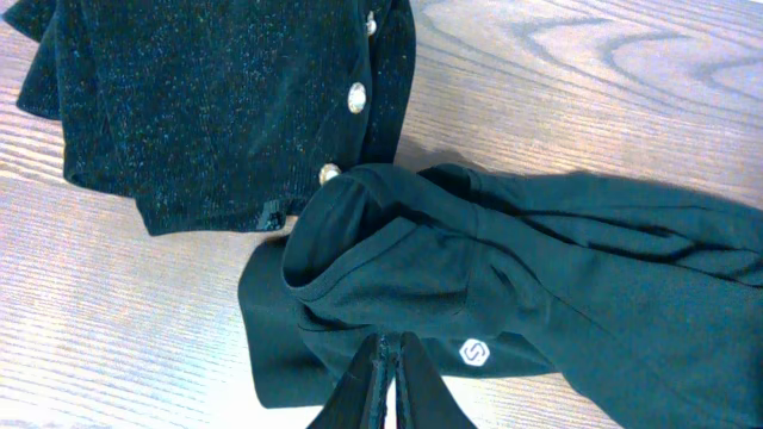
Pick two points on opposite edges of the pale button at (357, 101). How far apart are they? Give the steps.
True span ≈ 2.4 cm
Edges: (357, 82), (357, 113)
Span in the image = 113 − 82 = 31 px
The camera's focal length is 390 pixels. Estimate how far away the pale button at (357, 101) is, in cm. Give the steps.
Depth = focal length × true span / span in the image = 390 × 2.4 / 31 = 30.2 cm
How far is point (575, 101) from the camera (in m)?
0.388
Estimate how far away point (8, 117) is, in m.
0.346
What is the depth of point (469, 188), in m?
0.344
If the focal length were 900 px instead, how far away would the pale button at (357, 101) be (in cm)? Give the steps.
Depth = focal length × true span / span in the image = 900 × 2.4 / 31 = 69.7 cm
